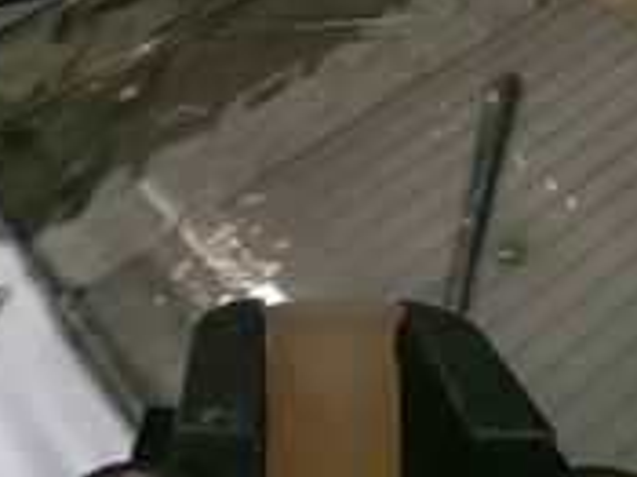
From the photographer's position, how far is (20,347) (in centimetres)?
23.4

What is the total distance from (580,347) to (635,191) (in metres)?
0.065

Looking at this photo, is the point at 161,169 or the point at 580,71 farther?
the point at 580,71

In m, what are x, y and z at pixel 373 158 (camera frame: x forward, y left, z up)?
(0.281, -0.018, 0.027)

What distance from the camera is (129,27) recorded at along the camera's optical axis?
230 mm

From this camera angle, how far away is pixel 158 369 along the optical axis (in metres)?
0.233

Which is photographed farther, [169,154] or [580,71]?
[580,71]

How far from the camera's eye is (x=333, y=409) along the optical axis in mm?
86

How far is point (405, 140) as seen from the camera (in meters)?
0.285

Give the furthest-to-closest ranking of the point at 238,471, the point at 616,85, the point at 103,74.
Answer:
the point at 616,85, the point at 103,74, the point at 238,471

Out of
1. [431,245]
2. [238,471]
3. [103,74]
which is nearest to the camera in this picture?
[238,471]

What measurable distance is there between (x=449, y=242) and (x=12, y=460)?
15.1cm

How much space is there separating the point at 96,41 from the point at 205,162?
0.202 ft

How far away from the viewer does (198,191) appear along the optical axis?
0.269 meters

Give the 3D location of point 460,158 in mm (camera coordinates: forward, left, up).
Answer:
(282, -48, 27)

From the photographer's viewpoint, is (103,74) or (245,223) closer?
(103,74)

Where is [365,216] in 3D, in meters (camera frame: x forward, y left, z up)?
(0.267, -0.015, 0.007)

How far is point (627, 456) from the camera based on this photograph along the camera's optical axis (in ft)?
0.728

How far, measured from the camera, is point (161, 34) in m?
0.240

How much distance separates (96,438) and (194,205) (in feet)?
0.282

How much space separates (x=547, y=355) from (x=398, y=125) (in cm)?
9.8

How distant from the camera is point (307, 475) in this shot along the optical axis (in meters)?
0.083
